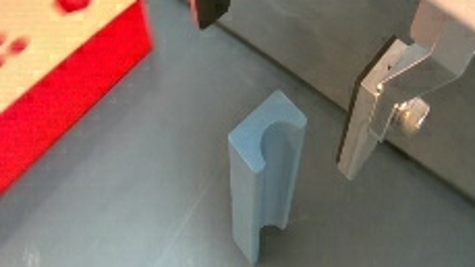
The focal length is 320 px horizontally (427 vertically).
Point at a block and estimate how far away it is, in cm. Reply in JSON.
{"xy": [276, 119], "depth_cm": 17.4}
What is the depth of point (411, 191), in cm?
27.1
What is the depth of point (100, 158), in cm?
27.5
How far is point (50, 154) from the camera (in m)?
0.275
